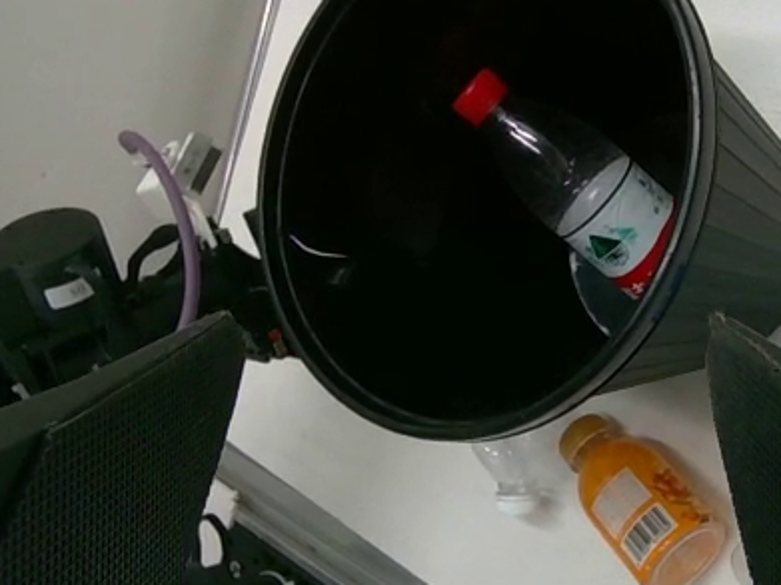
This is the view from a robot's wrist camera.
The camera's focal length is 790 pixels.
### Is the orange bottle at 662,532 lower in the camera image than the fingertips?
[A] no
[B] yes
[B]

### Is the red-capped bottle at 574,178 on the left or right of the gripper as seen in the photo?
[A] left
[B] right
[B]

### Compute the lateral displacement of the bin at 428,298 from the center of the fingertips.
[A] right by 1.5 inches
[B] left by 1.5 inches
[B]

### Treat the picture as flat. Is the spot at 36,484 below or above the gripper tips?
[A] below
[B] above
[A]

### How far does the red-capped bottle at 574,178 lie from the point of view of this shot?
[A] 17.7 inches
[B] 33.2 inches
[A]

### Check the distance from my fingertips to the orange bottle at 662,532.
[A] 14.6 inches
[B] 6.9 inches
[A]

